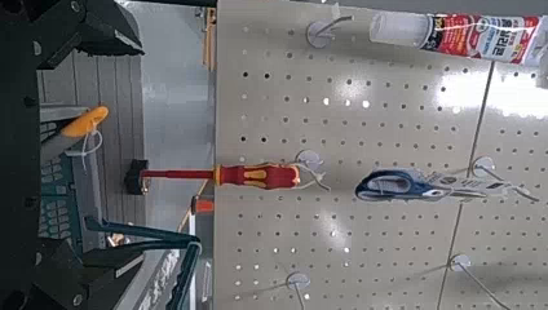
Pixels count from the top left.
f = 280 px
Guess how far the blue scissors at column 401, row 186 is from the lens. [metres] about 0.336 m
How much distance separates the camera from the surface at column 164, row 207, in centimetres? about 186.3 cm
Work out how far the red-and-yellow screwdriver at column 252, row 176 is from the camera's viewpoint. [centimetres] about 33.4 cm
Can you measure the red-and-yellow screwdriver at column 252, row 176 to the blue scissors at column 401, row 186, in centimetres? about 17.9 cm
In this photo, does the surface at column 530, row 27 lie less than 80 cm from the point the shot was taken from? yes
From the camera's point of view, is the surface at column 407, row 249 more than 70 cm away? no
